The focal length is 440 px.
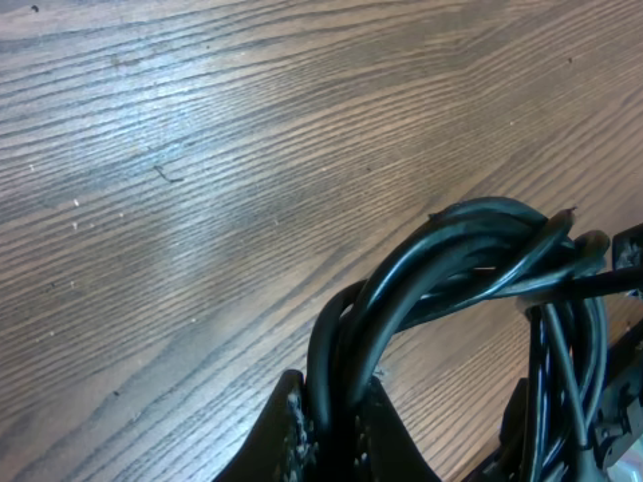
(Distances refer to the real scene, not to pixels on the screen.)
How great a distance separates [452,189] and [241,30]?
16.6cm

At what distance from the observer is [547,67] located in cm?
32.7

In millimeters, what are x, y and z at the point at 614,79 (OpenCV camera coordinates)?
(252, -139, 361)

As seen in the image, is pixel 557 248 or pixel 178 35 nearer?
pixel 557 248

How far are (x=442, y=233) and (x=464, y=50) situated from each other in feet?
0.802

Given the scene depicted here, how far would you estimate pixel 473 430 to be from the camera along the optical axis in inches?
12.58

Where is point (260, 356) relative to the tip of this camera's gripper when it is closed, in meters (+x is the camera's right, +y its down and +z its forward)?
(-0.038, 0.032, 0.154)

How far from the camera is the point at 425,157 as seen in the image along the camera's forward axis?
0.939ft

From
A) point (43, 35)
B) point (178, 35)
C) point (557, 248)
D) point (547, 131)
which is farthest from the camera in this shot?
point (547, 131)

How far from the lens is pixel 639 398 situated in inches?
13.56

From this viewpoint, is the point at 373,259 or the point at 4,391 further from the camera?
the point at 373,259

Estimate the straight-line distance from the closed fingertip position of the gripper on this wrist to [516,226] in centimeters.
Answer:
5.9

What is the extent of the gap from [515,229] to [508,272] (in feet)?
0.036

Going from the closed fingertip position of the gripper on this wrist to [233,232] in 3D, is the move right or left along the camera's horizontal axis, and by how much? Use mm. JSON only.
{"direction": "left", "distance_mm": 50}

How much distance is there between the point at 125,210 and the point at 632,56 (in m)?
0.429

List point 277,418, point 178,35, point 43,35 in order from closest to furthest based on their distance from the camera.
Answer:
point 277,418
point 43,35
point 178,35

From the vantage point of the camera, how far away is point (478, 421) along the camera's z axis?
321 mm

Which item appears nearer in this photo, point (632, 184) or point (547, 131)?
point (547, 131)

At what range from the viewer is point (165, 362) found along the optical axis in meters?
0.228

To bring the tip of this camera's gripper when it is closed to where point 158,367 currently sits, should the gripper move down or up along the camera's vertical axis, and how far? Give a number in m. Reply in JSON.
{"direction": "down", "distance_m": 0.031}

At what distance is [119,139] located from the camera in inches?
8.39

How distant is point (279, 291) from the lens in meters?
0.251

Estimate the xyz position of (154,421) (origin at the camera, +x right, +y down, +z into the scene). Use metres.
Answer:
(-0.086, 0.093, 0.228)

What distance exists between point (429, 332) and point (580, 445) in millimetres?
169

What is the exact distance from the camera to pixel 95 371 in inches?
8.49

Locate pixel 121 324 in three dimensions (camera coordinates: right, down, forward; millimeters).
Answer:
(-99, 41, 219)
